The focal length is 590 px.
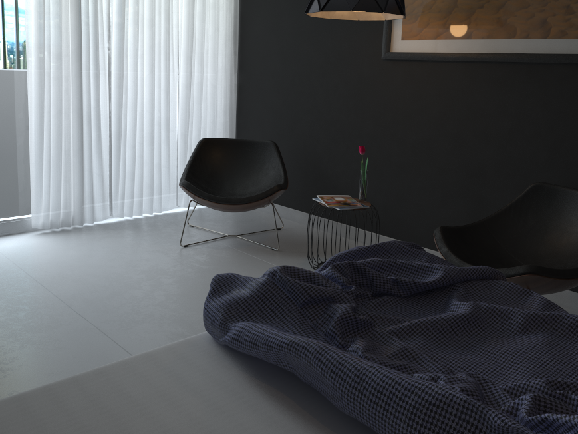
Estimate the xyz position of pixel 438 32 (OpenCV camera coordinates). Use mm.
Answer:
(947, -1162, 3654)

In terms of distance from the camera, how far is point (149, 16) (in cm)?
445

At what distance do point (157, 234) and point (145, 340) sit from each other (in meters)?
1.70

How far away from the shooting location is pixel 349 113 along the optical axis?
4.29 m

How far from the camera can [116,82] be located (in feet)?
14.4

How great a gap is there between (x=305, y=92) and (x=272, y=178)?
76 centimetres

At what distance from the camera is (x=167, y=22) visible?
14.9 feet

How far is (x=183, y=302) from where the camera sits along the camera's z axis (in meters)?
3.17

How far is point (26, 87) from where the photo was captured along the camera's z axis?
13.4 ft

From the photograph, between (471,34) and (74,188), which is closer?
(471,34)

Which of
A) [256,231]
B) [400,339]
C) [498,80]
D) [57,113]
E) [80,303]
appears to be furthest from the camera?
[256,231]

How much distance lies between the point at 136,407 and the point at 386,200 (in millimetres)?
2972

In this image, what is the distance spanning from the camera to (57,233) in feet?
14.0

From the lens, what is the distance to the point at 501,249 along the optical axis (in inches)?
125

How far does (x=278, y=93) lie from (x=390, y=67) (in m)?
1.15

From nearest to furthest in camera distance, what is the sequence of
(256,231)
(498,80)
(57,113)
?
(498,80), (57,113), (256,231)

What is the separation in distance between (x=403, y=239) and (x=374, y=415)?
9.58 feet

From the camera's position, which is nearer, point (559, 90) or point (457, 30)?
point (559, 90)

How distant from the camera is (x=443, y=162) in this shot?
378cm

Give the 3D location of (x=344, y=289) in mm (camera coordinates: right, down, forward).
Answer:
(172, 221, 1843)

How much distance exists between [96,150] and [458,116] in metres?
2.64

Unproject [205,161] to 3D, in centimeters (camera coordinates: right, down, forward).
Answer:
(-64, -43, 447)

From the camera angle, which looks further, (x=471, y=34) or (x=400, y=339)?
(x=471, y=34)
